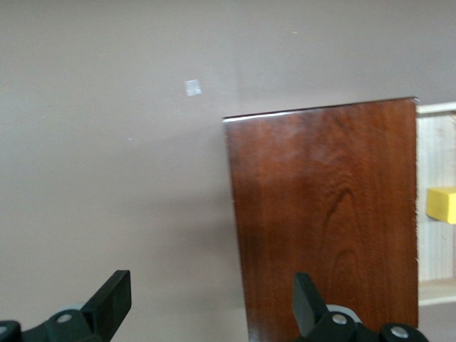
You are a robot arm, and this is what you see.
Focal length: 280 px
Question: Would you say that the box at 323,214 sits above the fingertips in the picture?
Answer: Yes.

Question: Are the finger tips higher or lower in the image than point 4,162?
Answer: Lower.

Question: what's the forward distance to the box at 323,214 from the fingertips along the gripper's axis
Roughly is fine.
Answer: Roughly 22 centimeters.

